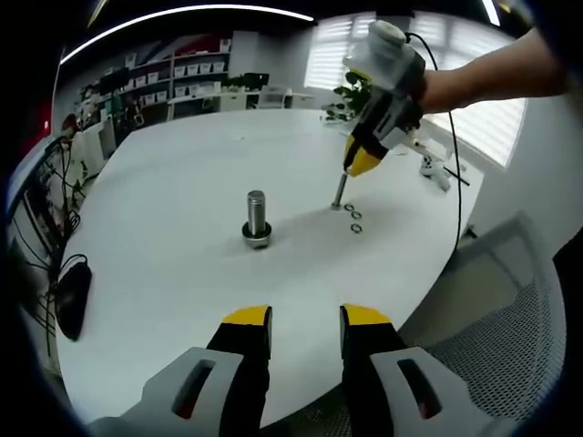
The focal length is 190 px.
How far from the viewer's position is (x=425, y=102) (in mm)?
150

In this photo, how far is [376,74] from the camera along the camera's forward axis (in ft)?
0.458

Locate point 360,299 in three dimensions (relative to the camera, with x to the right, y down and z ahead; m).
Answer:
(0.063, 0.086, 0.192)

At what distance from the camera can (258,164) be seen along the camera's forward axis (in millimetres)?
403

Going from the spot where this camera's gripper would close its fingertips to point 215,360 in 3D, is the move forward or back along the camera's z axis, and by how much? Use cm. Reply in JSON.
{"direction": "back", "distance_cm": 7.2}

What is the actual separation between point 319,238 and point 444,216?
1.073 feet

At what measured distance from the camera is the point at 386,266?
0.761 feet

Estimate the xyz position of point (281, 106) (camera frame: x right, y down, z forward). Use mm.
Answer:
(-346, -1825, 2672)

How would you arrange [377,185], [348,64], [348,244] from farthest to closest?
[377,185], [348,244], [348,64]

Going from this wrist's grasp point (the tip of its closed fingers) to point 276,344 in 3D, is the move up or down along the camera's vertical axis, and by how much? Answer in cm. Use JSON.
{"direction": "down", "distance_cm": 5.9}

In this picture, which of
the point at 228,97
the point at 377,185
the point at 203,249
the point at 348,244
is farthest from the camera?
the point at 228,97

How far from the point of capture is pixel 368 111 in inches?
8.58

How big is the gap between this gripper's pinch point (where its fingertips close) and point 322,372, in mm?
83

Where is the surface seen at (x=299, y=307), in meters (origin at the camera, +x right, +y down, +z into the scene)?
(-0.003, 0.085, 0.178)

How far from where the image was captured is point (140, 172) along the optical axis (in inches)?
13.03

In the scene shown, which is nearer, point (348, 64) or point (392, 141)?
point (348, 64)

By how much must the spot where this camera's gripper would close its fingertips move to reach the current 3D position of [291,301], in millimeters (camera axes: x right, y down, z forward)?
(-9, 30, 57)

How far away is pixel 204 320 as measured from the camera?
0.150 meters

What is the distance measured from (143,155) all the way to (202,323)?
55.4cm

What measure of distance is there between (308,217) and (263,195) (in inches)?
4.11

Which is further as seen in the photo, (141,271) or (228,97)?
(228,97)

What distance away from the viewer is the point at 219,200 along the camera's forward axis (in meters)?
0.289

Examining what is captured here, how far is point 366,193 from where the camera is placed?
369 millimetres

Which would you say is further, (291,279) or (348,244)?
(348,244)

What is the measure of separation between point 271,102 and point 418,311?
319.1 cm

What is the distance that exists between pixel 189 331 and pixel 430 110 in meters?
0.342

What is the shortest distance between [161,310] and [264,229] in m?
0.152
